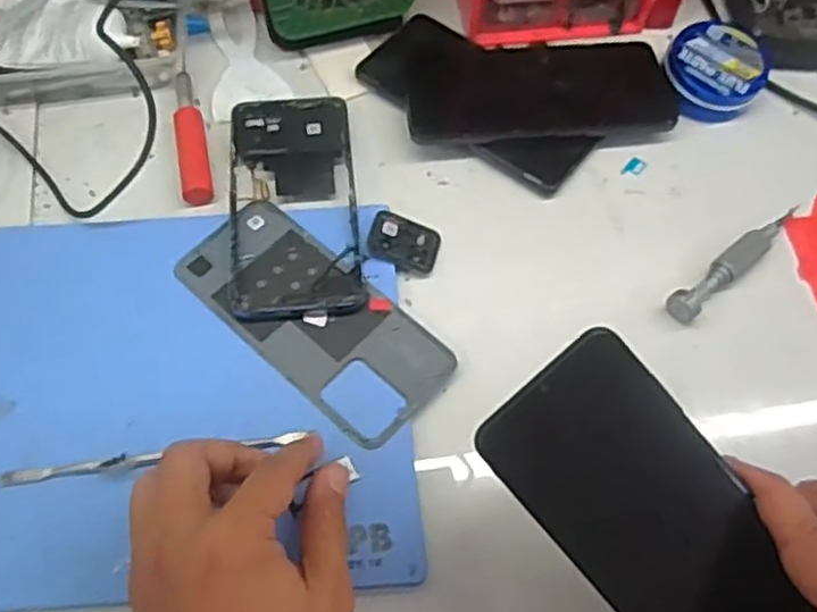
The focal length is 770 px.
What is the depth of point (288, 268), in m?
0.47
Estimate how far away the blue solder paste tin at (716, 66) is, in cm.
49.9
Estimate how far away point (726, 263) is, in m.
0.43
